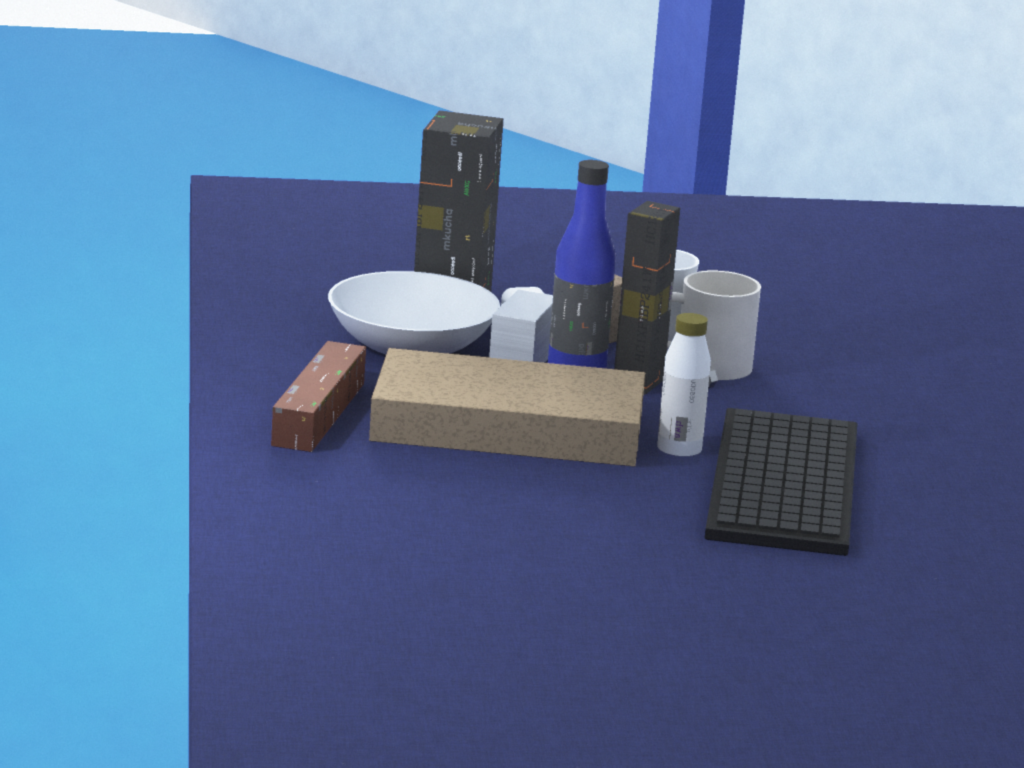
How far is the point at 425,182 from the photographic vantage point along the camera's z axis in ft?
10.808

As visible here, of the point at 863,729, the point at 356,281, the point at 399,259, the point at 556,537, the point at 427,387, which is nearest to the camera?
the point at 863,729

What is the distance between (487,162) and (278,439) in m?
0.455

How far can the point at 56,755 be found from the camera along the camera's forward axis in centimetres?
420.7

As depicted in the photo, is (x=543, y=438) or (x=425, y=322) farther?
(x=425, y=322)

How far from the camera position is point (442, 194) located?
3.295 m

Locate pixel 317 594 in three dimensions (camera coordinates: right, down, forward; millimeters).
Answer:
(-166, 180, 2684)

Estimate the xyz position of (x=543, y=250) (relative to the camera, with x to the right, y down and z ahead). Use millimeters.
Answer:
(36, -152, 3571)

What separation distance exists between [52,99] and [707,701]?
4722 millimetres

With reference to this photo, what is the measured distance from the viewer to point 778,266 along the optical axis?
3577mm

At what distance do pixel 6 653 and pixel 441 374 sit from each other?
1.606m

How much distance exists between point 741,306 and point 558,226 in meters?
0.498

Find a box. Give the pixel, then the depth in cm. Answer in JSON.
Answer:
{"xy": [647, 291], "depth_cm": 313.6}

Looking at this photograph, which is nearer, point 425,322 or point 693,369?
point 693,369

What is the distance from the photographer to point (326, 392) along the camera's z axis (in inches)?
118.41

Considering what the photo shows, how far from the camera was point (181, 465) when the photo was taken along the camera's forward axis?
16.903 feet

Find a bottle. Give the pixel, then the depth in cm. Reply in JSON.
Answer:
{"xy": [584, 276], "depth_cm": 312.3}

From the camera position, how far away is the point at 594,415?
2.990 meters

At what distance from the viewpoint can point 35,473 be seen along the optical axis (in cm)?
508.0
